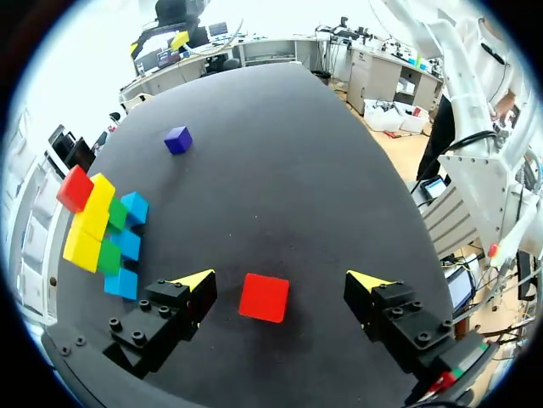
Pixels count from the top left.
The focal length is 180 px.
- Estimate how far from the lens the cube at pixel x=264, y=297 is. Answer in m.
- 0.108 metres.
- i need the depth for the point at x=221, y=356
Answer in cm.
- 10.8 centimetres.
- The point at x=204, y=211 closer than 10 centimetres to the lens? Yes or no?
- No.
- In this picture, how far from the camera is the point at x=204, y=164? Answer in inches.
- 8.8 inches.
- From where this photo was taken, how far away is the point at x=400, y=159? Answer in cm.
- 129.9 centimetres.
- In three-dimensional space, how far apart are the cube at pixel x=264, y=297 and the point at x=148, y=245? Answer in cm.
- 15.3 centimetres.
